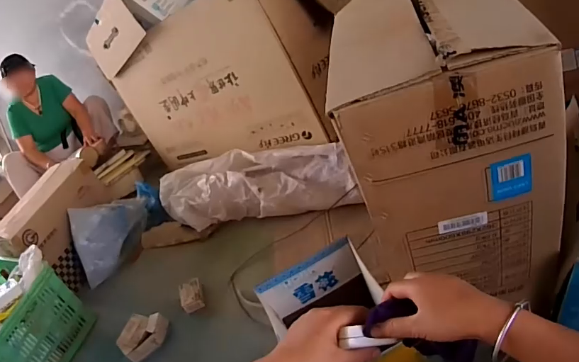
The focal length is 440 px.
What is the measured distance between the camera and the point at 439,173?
0.55 m

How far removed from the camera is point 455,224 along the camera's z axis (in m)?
0.61

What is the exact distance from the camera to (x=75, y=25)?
206.8cm

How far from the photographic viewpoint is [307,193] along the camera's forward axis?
49.68 inches

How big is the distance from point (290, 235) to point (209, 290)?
29.3 cm

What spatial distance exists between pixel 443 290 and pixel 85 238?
1360mm

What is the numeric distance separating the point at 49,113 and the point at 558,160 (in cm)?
220.1

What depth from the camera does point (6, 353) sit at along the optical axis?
1.00 metres

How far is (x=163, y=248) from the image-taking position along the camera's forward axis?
59.94 inches

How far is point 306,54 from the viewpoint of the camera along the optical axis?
1299 mm

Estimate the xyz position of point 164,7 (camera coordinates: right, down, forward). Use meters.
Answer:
(-0.431, -0.622, 1.428)

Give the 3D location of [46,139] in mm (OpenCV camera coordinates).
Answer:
(-1231, -201, 1985)

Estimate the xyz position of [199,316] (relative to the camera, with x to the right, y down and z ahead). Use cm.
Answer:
(-24.3, 38.8, 118.8)

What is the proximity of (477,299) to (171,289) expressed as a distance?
3.670ft

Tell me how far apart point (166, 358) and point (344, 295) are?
55.8 cm

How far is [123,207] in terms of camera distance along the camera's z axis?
5.060ft

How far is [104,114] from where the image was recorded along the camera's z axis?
220.0 centimetres

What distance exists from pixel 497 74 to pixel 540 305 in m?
0.47
